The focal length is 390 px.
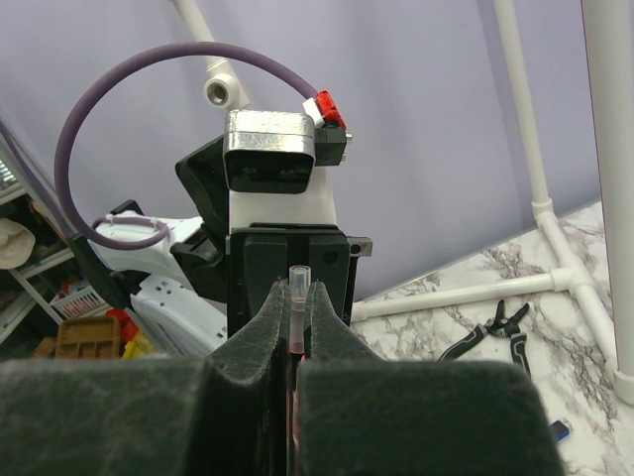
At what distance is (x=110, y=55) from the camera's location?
1.835 ft

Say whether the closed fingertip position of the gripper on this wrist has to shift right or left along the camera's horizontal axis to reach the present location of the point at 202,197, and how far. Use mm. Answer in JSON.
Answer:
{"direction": "left", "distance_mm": 79}

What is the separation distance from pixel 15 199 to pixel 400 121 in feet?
7.320

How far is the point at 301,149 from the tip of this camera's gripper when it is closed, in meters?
0.065

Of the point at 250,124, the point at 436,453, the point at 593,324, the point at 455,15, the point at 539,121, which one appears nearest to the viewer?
the point at 436,453

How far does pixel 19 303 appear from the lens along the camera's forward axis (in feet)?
7.505

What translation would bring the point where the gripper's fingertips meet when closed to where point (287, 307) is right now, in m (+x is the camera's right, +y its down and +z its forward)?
(-0.004, 0.000, -0.035)

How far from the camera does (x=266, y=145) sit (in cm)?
17.2

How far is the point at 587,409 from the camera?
429 mm

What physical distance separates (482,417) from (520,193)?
2.673 feet

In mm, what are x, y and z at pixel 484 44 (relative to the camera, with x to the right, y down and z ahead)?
(265, -317, 619)

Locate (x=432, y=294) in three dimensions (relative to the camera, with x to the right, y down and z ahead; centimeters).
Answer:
(18.9, 8.9, 65.2)

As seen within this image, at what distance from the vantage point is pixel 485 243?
2.575 ft

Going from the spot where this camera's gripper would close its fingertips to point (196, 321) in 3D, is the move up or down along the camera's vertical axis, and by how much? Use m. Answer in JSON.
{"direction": "down", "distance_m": 0.081}

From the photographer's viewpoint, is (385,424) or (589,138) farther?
(589,138)

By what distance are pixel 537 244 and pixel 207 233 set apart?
60.5cm

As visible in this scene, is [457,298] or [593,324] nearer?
[593,324]

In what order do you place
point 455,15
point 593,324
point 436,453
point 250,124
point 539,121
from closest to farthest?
point 436,453, point 250,124, point 593,324, point 455,15, point 539,121

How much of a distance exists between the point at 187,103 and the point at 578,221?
0.701m

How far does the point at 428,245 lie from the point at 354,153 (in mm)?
244

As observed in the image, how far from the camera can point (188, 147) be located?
2.066 feet

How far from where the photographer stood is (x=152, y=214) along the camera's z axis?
0.672m

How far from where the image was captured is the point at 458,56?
2.043 ft

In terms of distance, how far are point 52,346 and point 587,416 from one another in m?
2.506

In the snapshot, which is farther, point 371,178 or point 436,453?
point 371,178

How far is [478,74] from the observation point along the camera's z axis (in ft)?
2.095

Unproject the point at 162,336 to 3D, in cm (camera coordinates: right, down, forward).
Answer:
(-29.6, 18.0, 72.8)
